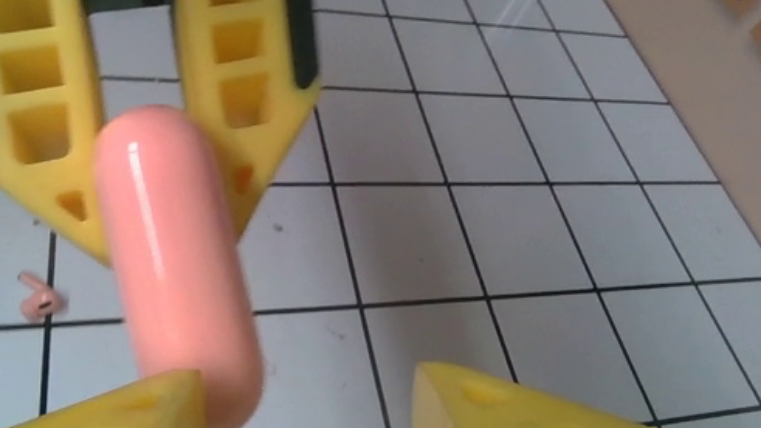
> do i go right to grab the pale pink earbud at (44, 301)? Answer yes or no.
No.
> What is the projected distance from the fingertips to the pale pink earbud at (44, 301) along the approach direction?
218 millimeters.
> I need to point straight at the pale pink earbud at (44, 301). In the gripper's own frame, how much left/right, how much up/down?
150 millimeters left, 155 millimeters down.
